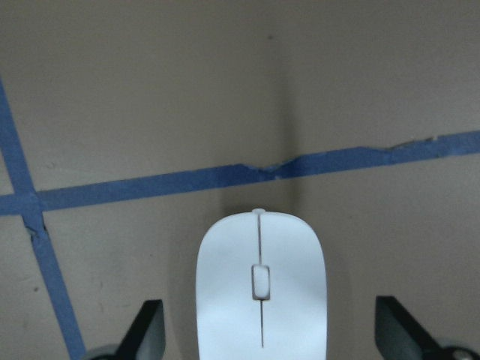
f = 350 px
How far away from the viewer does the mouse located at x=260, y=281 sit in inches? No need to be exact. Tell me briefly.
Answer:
Depth: 6 inches.
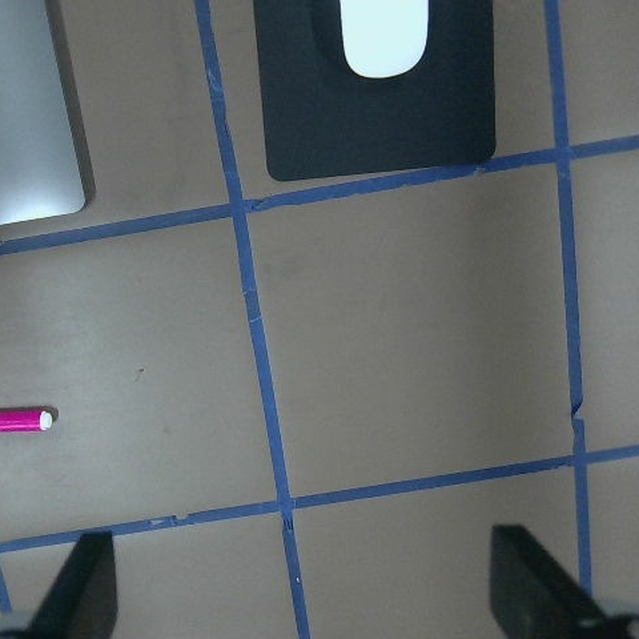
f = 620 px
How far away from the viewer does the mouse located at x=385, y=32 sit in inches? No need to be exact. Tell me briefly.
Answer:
Depth: 16 inches.
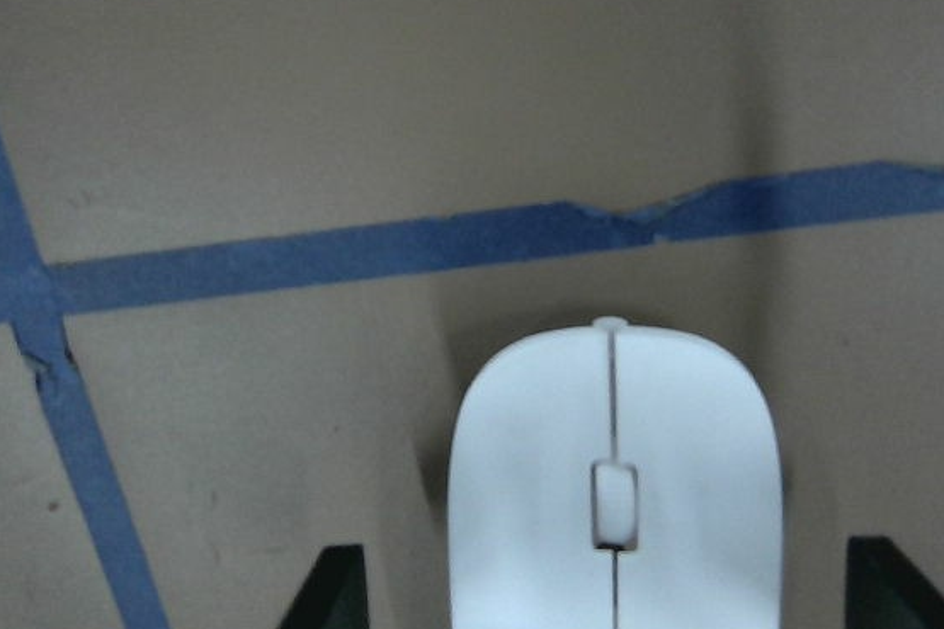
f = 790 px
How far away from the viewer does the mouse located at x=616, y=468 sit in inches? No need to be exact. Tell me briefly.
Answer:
Depth: 5 inches.
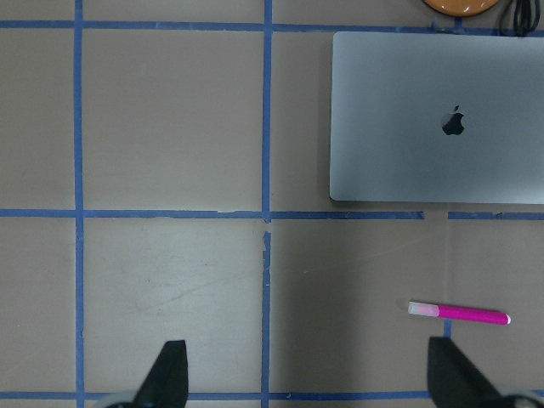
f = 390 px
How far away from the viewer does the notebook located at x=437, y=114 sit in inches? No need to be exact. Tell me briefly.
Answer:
Depth: 20 inches.
